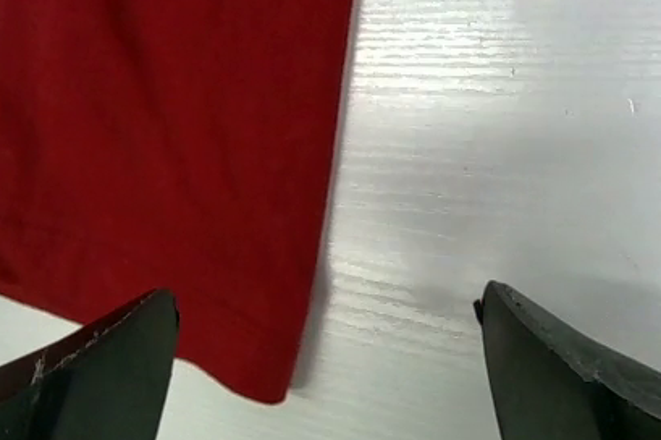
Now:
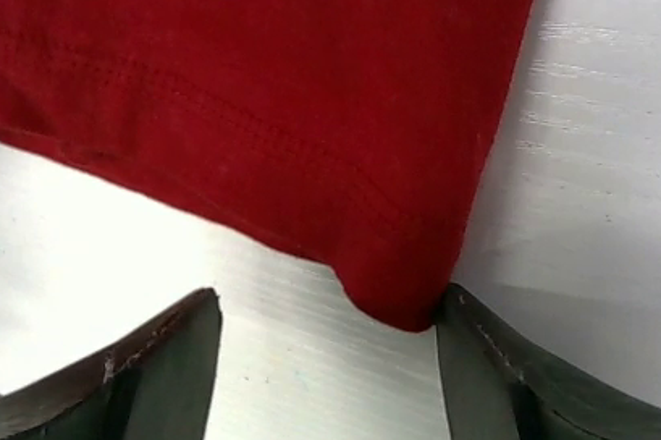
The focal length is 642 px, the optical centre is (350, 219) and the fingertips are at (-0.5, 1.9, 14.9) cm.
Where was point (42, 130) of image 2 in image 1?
[12, 281]
